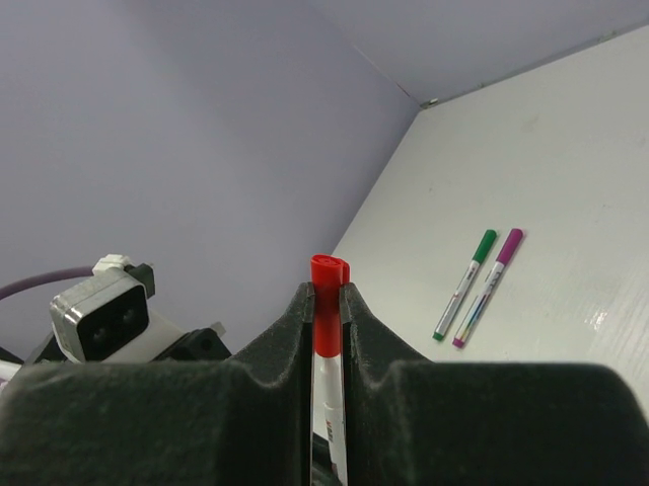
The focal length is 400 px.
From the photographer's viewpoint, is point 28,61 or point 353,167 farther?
point 353,167

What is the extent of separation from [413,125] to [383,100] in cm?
8.8

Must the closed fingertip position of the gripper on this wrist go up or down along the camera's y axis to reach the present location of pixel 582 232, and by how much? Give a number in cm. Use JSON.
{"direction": "up", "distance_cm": 3.1}

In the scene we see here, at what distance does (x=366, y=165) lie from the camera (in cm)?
89.2

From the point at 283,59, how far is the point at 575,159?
0.60 metres

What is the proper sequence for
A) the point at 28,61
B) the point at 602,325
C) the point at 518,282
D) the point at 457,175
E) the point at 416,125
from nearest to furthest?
the point at 602,325 < the point at 518,282 < the point at 457,175 < the point at 28,61 < the point at 416,125

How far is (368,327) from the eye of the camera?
0.10 meters

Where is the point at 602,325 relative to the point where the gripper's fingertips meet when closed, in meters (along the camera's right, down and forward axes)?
(0.211, 0.044, 0.154)

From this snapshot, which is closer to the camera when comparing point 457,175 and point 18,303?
point 457,175

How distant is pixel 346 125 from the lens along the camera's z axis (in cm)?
86.6

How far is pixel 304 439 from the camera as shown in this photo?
0.06 meters

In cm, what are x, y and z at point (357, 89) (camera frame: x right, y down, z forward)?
(5.7, -34.7, 86.7)

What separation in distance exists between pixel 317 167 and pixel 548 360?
62.7cm

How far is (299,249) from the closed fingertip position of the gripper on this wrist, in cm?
71.2

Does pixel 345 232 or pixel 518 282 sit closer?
pixel 518 282

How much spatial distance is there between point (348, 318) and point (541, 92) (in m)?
0.57

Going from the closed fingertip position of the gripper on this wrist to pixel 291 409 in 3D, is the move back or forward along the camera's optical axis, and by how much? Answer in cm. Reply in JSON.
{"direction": "back", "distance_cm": 10.0}

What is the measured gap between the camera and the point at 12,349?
69.4 centimetres

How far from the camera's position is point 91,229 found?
0.72 m

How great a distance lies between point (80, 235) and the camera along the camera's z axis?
713mm

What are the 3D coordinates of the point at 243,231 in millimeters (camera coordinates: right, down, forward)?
(-178, -35, 815)

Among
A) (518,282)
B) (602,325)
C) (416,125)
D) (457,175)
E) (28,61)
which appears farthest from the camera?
(416,125)

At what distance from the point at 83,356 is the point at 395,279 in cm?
43.7

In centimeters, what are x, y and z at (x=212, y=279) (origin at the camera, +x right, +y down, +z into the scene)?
(-24.0, 6.4, 80.4)

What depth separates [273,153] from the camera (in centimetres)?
81.9

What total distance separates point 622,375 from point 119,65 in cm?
83.7

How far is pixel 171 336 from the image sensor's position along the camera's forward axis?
256 mm
